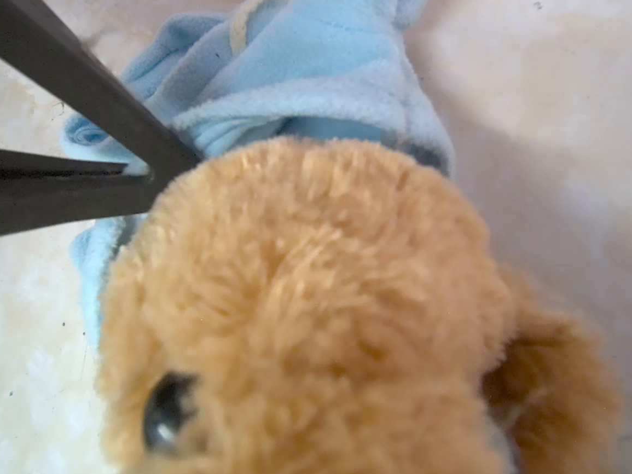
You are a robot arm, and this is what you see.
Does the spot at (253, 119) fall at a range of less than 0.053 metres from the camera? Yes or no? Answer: no
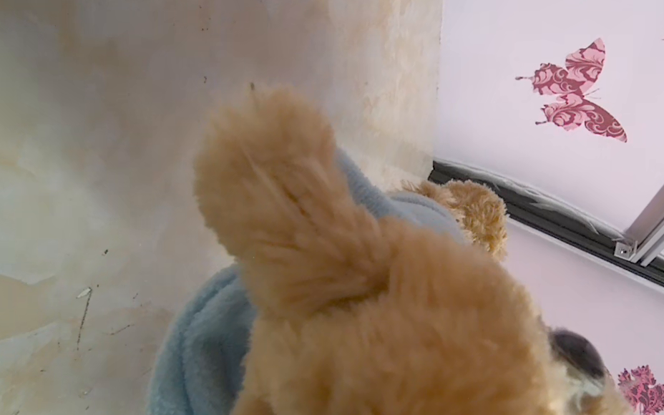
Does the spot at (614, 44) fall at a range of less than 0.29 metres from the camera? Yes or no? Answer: no
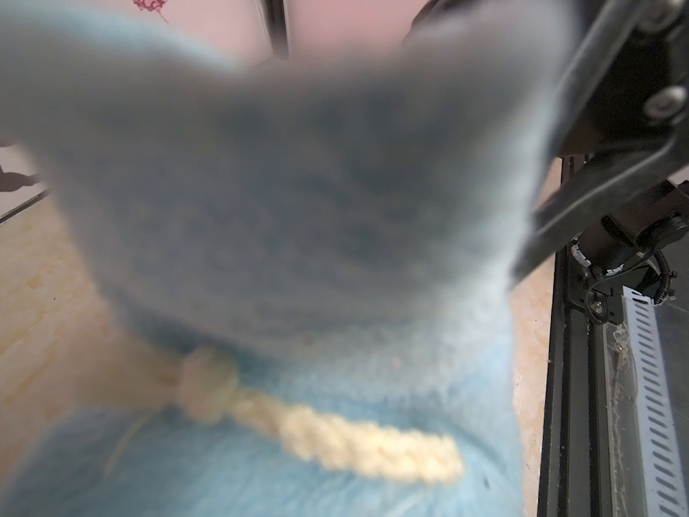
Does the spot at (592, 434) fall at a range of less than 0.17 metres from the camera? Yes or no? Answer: no
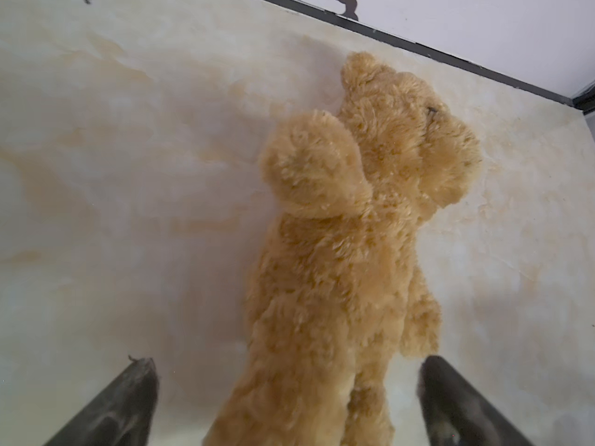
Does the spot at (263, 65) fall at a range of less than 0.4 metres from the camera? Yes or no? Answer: yes
